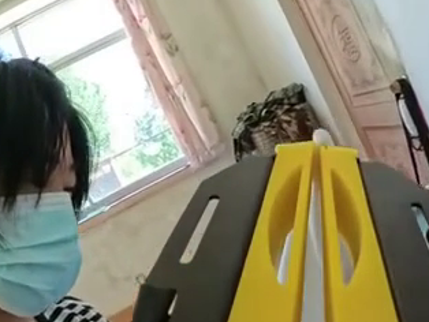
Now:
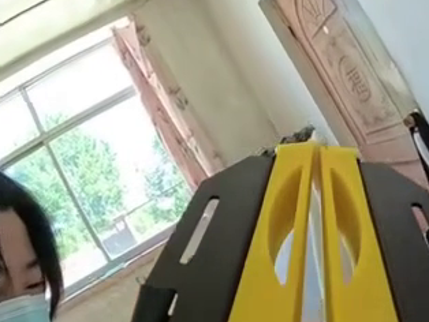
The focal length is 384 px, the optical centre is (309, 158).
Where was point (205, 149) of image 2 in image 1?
[192, 97]
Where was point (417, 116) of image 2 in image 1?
[404, 83]
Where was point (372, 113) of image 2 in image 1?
[360, 75]
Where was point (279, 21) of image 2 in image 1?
out of view
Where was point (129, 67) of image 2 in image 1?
[121, 10]
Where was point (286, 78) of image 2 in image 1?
[278, 32]
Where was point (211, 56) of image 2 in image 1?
[205, 4]
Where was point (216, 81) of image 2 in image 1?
[209, 30]
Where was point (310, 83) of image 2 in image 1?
[302, 40]
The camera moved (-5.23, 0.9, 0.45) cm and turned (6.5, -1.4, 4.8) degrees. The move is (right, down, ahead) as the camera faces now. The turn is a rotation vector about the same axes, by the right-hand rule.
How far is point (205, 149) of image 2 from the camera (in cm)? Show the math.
Match in image 1: (192, 97)
Lens distortion: too large to triangulate
Depth ≈ 365.8 cm
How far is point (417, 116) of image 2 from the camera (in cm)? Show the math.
Match in image 1: (404, 83)
Lens distortion: small
With the camera's turn undone = (404, 83) rotated by (-6.5, 1.4, -4.8) degrees = (408, 119)
Disparity in x = 408 - 417 = -9 px, too small to triangulate
Depth ≈ 200.9 cm
